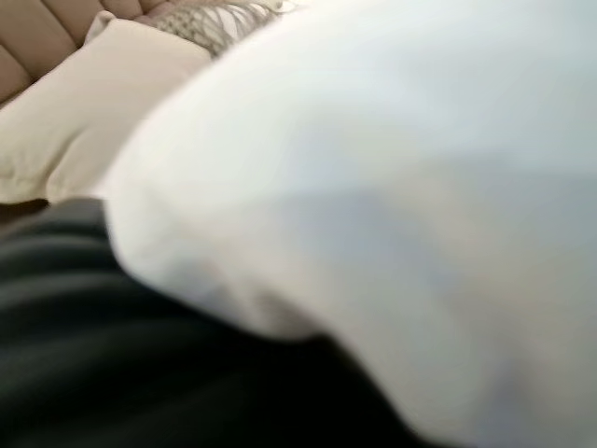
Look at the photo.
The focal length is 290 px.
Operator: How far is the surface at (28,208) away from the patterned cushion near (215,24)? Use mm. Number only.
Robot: 680
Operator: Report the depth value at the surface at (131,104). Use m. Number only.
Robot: 0.61
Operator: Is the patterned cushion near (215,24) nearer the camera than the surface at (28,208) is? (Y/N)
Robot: N
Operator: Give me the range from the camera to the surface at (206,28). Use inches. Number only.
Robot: 34
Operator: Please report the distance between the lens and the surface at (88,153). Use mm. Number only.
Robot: 521
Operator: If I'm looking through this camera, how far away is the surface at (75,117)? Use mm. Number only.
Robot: 548
